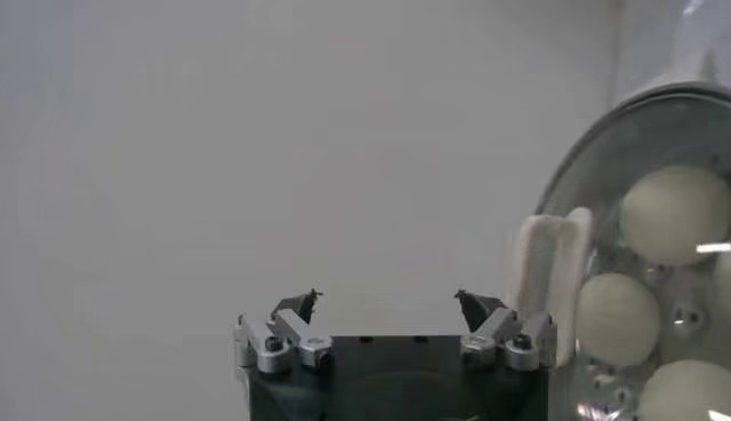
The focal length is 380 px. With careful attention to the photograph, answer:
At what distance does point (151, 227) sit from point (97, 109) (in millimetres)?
200

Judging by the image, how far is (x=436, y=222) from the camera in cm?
63.3

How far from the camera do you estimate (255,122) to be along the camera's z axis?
1.982 ft

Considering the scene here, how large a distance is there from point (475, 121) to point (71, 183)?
65.3cm

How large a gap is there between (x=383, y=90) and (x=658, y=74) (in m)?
0.457

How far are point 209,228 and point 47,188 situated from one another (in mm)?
228

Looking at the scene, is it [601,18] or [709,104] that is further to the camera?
[601,18]

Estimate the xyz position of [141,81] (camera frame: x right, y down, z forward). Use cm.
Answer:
(-35.2, -20.2, 57.9)

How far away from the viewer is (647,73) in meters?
0.647

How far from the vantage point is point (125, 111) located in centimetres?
56.4

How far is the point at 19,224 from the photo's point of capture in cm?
51.2

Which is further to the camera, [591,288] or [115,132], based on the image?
[115,132]

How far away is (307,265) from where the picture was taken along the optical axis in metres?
0.576

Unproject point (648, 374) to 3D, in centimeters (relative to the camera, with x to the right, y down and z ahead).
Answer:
(22.5, 13.0, 29.8)

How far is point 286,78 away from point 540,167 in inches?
18.68

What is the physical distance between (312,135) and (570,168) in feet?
1.318

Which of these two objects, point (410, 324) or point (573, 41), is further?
point (573, 41)

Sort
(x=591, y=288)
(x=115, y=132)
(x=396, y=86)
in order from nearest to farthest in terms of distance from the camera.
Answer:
1. (x=591, y=288)
2. (x=115, y=132)
3. (x=396, y=86)

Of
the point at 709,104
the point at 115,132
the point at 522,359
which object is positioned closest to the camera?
the point at 522,359

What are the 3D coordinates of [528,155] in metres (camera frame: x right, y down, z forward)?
(0.292, -0.103, 0.680)

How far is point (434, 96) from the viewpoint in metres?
0.694

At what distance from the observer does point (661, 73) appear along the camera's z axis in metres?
0.604

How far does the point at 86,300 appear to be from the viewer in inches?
19.73
